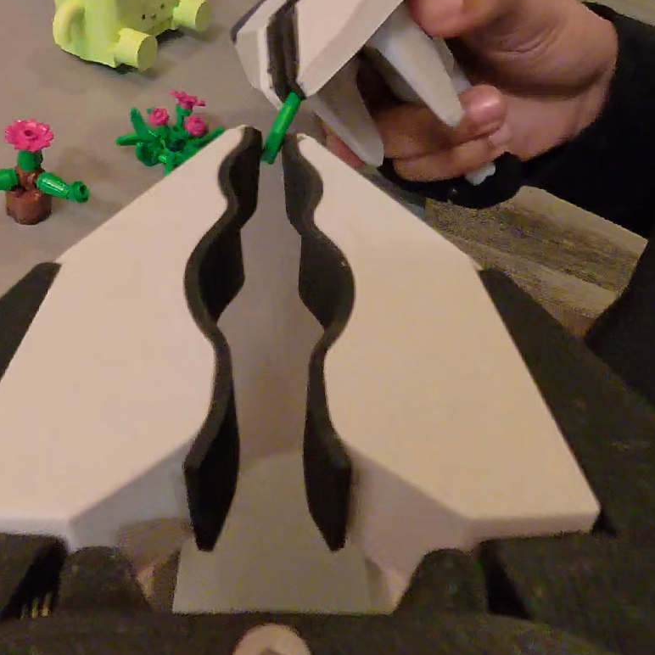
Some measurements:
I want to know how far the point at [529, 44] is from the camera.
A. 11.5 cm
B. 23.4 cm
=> B
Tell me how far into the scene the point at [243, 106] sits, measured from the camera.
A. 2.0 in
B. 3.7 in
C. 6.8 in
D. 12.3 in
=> D
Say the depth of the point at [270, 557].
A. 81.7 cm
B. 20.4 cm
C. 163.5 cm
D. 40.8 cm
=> B
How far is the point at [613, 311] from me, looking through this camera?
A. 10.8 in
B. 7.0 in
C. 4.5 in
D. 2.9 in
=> A
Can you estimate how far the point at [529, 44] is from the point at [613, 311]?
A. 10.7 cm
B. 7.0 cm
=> A
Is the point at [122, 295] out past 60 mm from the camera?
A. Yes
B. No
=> A
